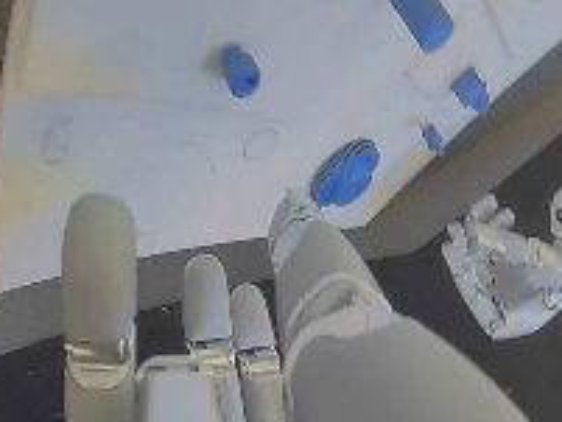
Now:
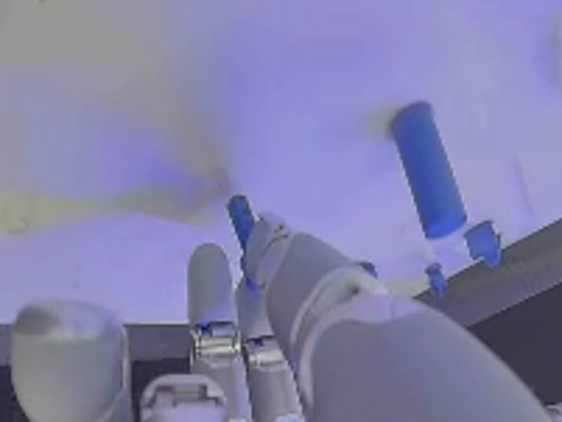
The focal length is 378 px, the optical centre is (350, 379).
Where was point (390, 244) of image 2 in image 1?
[383, 111]
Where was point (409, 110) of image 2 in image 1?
out of view
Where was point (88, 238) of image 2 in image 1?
[119, 147]
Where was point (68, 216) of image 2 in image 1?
[101, 124]
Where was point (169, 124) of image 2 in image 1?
[187, 7]
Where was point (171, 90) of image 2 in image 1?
out of view
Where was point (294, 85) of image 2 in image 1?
out of view
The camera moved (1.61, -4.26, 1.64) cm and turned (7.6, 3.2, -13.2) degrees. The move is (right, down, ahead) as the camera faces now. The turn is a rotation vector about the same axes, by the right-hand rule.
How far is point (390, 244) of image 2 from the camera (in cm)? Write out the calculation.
Same point in image 1: (383, 111)
Lens distortion: too large to triangulate
Depth by eye ≈ 26.2 cm
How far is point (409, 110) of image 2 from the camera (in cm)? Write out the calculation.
Same point in image 1: out of view, so can't triangulate
Depth by eye ≈ 12.4 cm
